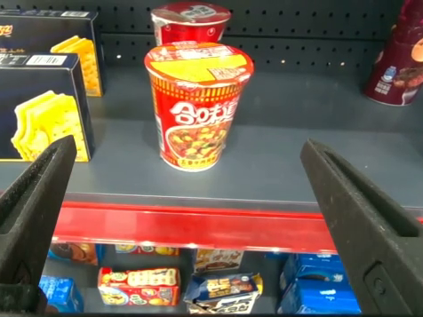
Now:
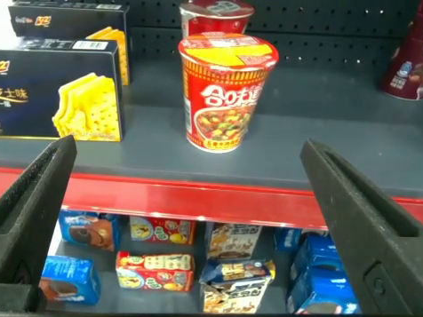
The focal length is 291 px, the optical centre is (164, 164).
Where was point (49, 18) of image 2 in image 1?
[10, 27]
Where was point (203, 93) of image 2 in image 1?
[172, 111]
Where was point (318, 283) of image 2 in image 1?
[307, 295]
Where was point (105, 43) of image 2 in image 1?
[63, 58]
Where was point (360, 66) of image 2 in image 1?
[344, 69]
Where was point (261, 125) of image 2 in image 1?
[242, 138]
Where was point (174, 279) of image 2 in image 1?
[159, 294]
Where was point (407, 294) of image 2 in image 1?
on the gripper
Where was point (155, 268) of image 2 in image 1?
[140, 285]
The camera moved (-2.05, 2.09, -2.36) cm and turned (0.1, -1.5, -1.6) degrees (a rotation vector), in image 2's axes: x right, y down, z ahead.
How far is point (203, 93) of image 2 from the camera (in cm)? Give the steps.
Match in image 1: (172, 111)
Lens distortion: small
With the camera's turn undone = (172, 111) rotated by (-0.1, 1.5, 1.6) degrees = (181, 112)
Disparity in x = 181 - 203 = -22 px
Pixels from centre = 181 - 164 = 17 px
Depth = (focal length * move right - pixels from centre * move ahead) / disparity = (291 * (-2.05) - 17 * (-2.36)) / (-22) = (-596.55 - (-40.12)) / (-22) = -556.43 / (-22) = 25.3 cm
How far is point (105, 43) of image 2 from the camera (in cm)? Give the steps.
Match in image 1: (63, 58)
Lens distortion: small
With the camera's turn undone = (63, 58) rotated by (-0.1, 1.5, 1.6) degrees = (74, 57)
Disparity in x = 74 - 105 = -31 px
Pixels from centre = 74 - 164 = -90 px
Depth = (focal length * move right - pixels from centre * move ahead) / disparity = (291 * (-2.05) - (-90) * (-2.36)) / (-31) = (-596.55 - 212.4) / (-31) = -808.95 / (-31) = 26.1 cm
